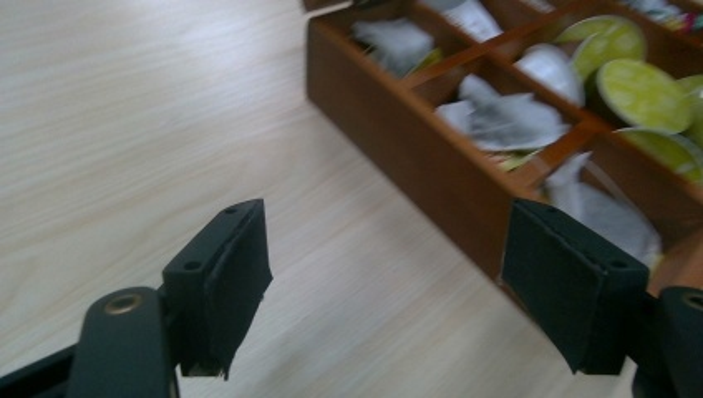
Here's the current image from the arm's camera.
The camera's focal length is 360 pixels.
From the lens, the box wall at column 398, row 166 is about 0.18 metres away.
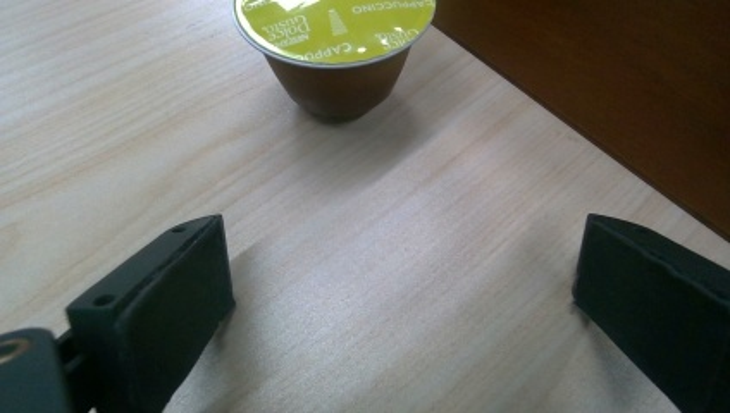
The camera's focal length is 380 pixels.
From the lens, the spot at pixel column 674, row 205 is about 0.11 metres away.
